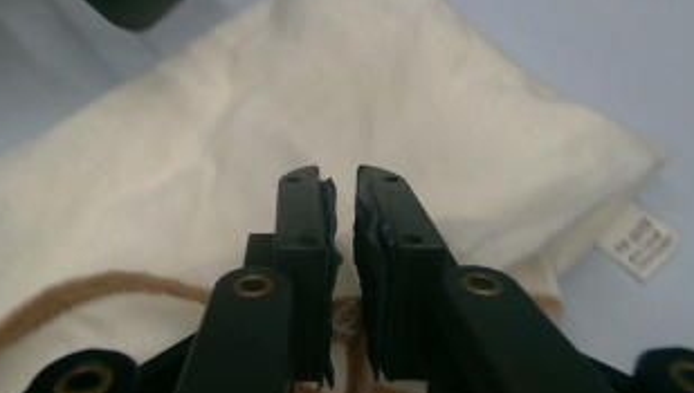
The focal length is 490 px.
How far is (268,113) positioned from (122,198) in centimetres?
5.2

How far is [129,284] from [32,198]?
0.05 m

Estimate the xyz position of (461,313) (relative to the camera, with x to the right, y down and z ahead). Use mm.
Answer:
(15, 15, 66)

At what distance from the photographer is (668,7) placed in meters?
0.20

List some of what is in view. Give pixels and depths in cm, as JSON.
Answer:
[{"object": "small label", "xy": [636, 241], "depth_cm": 15.4}]

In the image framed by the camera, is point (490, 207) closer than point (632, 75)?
Yes

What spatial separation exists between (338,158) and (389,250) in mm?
69

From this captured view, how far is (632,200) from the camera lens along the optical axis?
0.512ft

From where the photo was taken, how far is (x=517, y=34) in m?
0.19

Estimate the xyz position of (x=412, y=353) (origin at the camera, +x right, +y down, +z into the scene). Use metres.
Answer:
(0.010, 0.025, 0.082)

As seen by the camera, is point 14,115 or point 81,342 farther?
point 14,115

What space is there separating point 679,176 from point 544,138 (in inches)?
2.02

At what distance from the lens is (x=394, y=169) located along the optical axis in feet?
0.47

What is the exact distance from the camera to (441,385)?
2.88 inches

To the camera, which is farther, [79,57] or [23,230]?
[79,57]

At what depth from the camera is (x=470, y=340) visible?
6.2 centimetres

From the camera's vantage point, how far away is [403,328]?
0.08 meters

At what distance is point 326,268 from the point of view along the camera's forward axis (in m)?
0.08
